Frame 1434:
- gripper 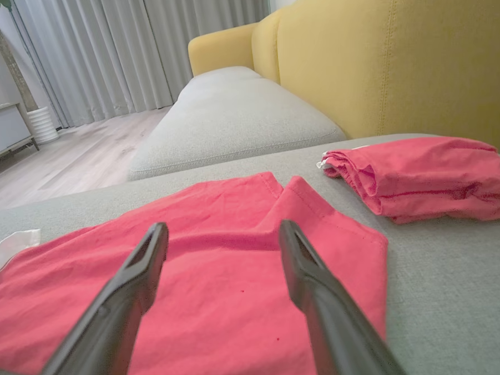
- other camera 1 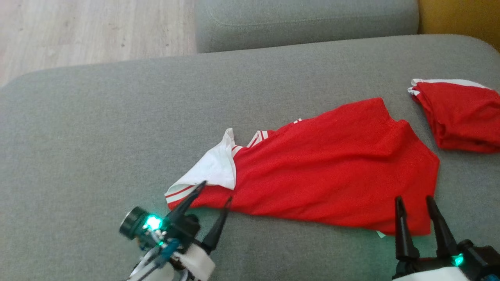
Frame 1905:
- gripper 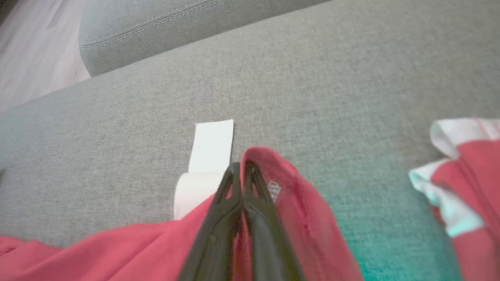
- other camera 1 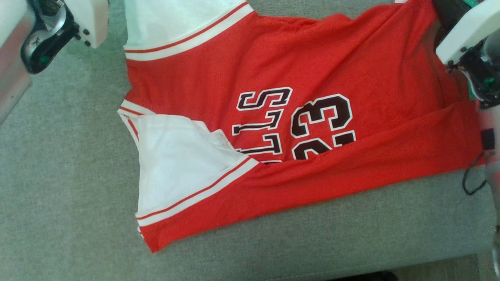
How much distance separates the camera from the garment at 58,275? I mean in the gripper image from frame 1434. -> 22.2cm or so.
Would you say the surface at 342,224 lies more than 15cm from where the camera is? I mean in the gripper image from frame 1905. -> no
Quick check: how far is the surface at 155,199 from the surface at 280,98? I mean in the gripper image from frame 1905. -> Estimated: 9.4cm.
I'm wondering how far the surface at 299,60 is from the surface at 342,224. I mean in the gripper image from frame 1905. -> Around 10.5cm.
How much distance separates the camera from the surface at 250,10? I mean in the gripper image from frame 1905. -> 28.9cm from the camera.
